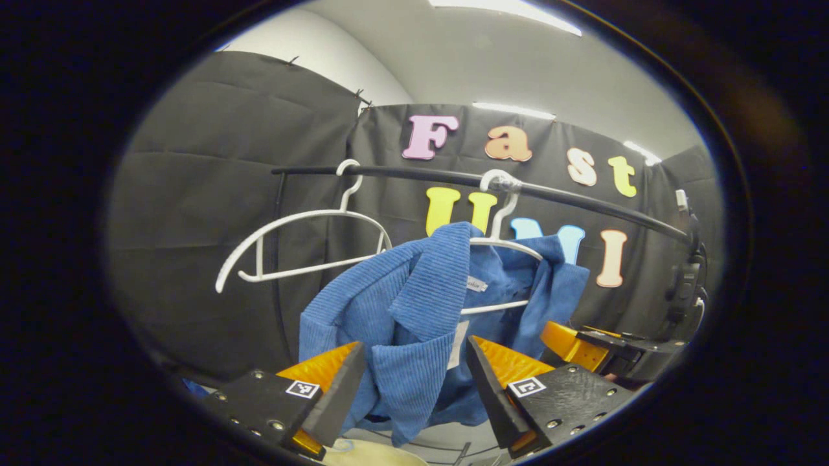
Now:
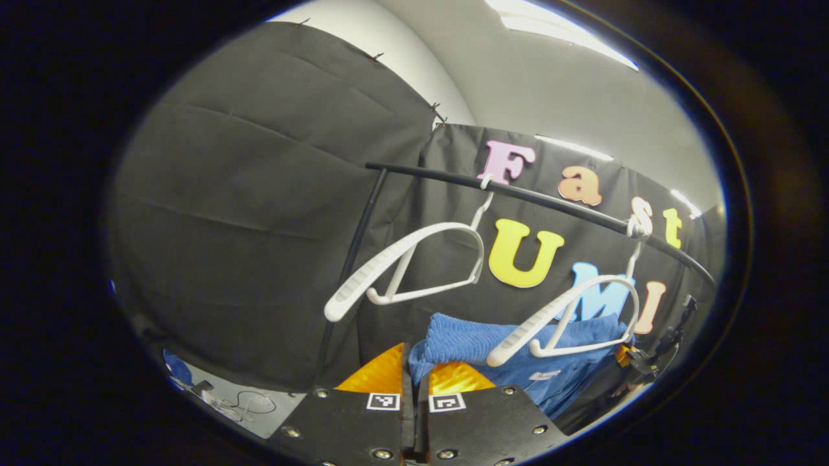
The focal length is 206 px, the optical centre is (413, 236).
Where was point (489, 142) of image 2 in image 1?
[412, 117]
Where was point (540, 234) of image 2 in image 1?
[471, 196]
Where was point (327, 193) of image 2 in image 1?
[262, 198]
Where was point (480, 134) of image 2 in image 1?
[404, 111]
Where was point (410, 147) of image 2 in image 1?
[336, 136]
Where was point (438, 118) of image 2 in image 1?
[363, 103]
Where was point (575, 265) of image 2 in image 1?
[513, 222]
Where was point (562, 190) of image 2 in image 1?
[489, 151]
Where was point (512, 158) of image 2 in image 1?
[435, 128]
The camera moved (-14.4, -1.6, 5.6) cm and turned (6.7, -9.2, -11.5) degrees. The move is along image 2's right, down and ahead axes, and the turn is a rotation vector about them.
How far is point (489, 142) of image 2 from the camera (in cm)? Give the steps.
Match in image 1: (412, 117)
Lens distortion: too large to triangulate
Depth ≈ 105.2 cm
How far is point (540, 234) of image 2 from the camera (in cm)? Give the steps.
Match in image 1: (471, 196)
Lens distortion: too large to triangulate
Depth ≈ 83.4 cm
